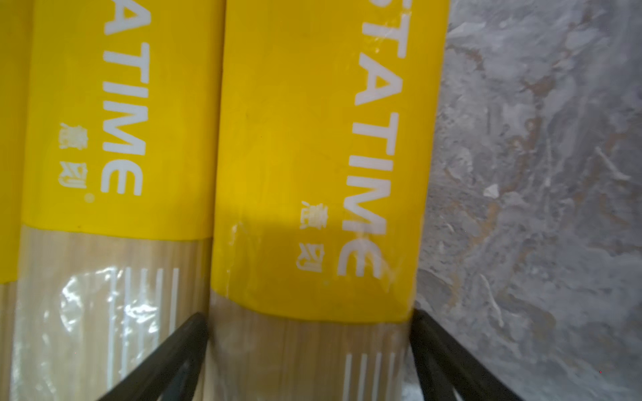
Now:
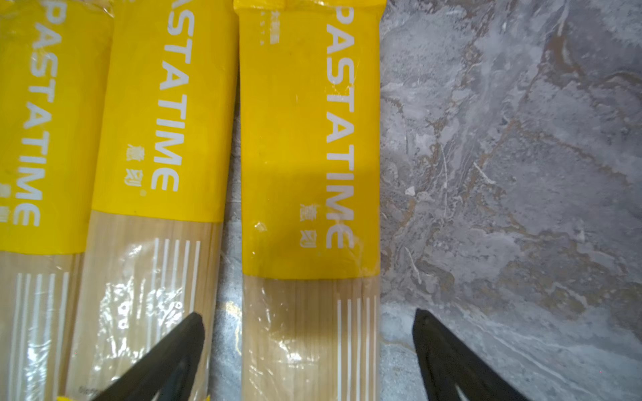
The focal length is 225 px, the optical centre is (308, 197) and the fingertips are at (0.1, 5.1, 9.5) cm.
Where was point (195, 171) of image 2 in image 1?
[166, 164]
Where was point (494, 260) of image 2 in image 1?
[621, 296]
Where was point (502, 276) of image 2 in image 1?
[632, 320]
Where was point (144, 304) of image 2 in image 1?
[101, 367]
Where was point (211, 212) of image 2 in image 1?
[194, 224]
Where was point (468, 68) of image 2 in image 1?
out of view
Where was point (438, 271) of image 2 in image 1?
[530, 309]
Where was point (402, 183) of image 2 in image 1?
[480, 179]
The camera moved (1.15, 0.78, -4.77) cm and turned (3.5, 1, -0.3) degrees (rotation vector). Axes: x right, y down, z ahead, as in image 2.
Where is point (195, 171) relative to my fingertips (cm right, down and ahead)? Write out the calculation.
In image 1: (166, 164)
Lens distortion: small
Corrected for the turn = (166, 164) rotated by (-3.5, -1, 0.3) degrees = (162, 177)
Disparity in x = 162 − 195 = -33 px
Pixels from centre = 162 − 308 = -146 px
Depth = (focal length × move right − pixels from centre × move ahead) ÷ disparity = (225 × 1.15 − (-146) × (-4.77)) ÷ (-33) = (258.75 − 696.42) ÷ (-33) = -437.67 ÷ (-33) = 13.3 cm
Right of the camera = (x − centre x) × depth ÷ focal length = (195 − 308) × 13.3 ÷ 225 = -6.7 cm
Down from the camera = (y − centre y) × depth ÷ focal length = (171 − 197) × 13.3 ÷ 225 = -1.5 cm
Offset = (right, down, depth) − fingertips = (-6.7, -1.5, 13.3) − (0.1, 5.1, 9.5) = (-6.8, -6.6, 3.8) cm
Between the fingers? no
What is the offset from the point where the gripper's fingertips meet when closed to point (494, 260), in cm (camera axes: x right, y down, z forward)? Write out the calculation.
In image 1: (621, 296)
Lens distortion: small
Corrected for the turn = (621, 296) rotated by (-3.5, -1, 0.3) degrees = (618, 312)
Disparity in x = 618 − 494 = 124 px
Pixels from centre = 618 − 308 = 310 px
Depth = (focal length × move right − pixels from centre × move ahead) ÷ disparity = (225 × 1.15 − 310 × (-4.77)) ÷ 124 = (258.75 − (-1478.7)) ÷ 124 = 1737.45 ÷ 124 = 14.0 cm
Right of the camera ≈ 11.7 cm
Down from the camera ≈ 3.7 cm
Offset = (right, down, depth) − fingertips = (11.7, 3.7, 14.0) − (0.1, 5.1, 9.5) = (11.6, -1.4, 4.5) cm
Between the fingers? no
